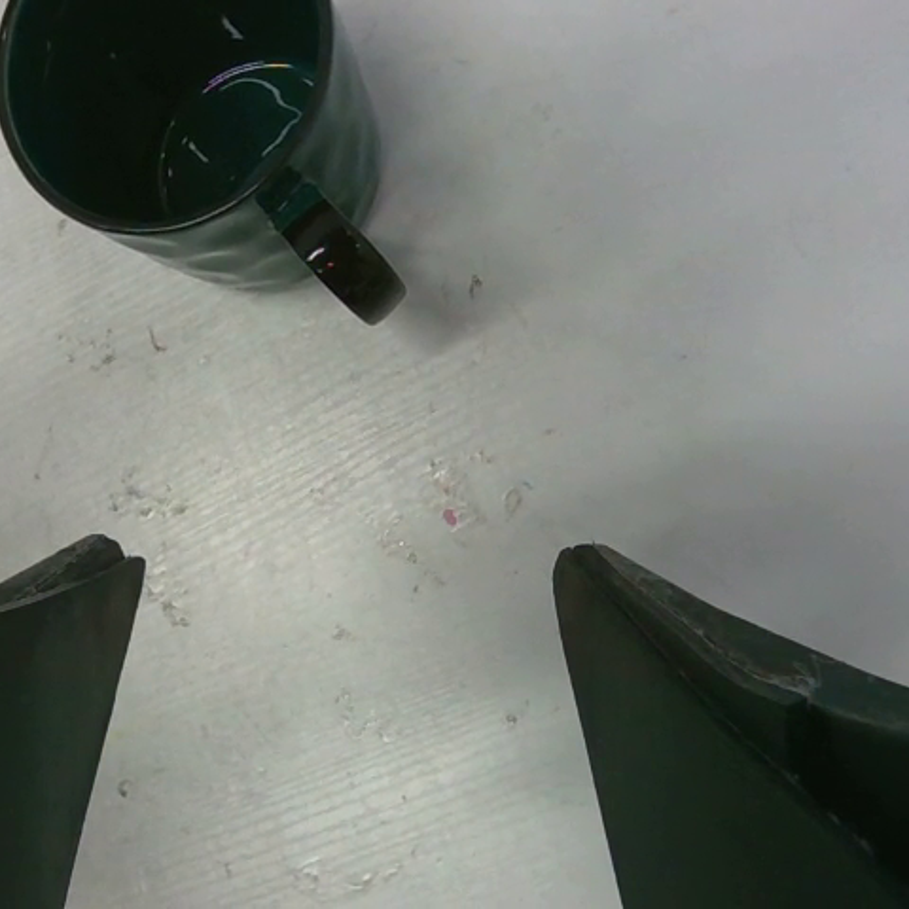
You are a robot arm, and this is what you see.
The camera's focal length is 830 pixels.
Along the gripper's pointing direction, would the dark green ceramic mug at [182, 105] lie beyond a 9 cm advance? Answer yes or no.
yes
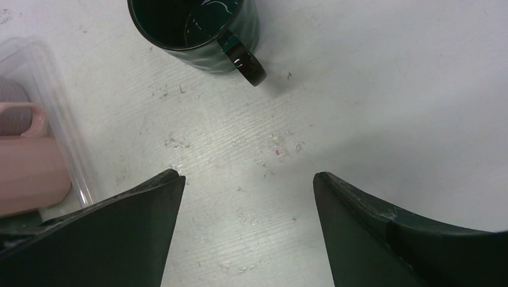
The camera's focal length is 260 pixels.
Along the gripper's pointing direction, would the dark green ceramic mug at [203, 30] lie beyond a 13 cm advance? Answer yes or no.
yes
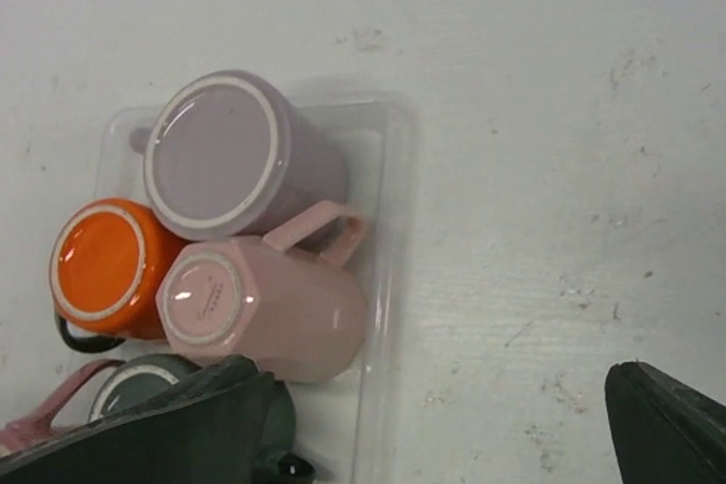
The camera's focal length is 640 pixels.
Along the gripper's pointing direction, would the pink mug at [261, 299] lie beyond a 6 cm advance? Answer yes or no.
yes
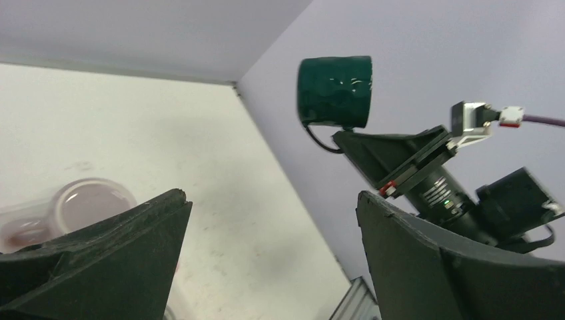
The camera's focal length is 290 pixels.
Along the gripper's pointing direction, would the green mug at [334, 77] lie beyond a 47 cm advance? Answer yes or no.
no
